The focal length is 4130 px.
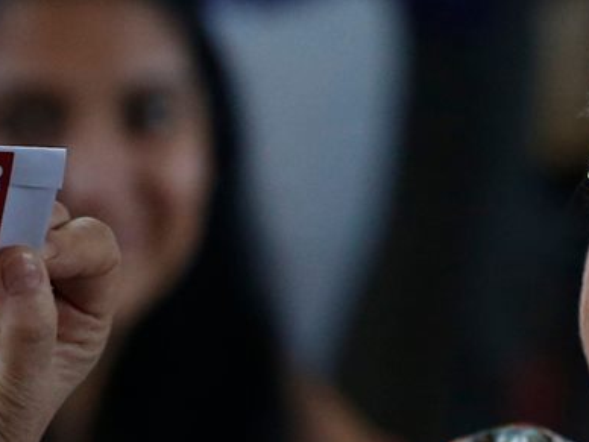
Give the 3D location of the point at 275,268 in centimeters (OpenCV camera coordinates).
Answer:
(-3, 8, 704)

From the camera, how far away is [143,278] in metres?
6.35

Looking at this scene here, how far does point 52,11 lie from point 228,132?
1.44 feet

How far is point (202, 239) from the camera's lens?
6664 millimetres

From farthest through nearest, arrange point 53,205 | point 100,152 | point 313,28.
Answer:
point 313,28 > point 100,152 > point 53,205

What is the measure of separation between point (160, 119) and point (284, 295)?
0.95 metres

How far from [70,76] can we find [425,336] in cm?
204

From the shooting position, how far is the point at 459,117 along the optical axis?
26.6 feet

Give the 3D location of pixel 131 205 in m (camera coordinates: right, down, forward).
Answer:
(-0.24, -0.02, 6.20)

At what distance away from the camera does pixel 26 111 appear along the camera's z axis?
6.18 meters

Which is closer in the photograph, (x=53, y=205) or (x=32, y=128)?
(x=53, y=205)

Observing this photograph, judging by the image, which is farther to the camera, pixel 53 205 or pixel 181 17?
pixel 181 17

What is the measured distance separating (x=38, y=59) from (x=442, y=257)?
6.77 feet

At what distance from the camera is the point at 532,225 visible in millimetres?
8288

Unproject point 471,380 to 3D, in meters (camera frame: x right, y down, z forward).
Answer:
(0.35, 0.32, 8.20)

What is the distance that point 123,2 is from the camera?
6339 millimetres

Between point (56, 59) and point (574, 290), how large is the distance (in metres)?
2.44

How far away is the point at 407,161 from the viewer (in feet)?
26.2

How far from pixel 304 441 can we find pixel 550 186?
178 centimetres

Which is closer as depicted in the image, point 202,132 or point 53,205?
point 53,205

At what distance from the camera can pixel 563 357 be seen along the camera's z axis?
8.33 meters

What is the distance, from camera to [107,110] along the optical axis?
245 inches

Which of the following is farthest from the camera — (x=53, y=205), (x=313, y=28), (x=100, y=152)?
(x=313, y=28)
